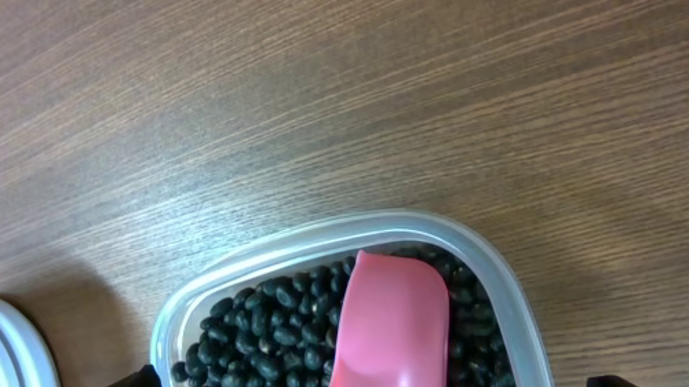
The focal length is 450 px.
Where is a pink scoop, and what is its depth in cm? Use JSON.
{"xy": [390, 358], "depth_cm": 15.7}
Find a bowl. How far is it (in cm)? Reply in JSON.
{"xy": [378, 232], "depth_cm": 16.0}
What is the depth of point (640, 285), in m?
0.195
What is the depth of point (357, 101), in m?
0.238
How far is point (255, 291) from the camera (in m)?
0.202
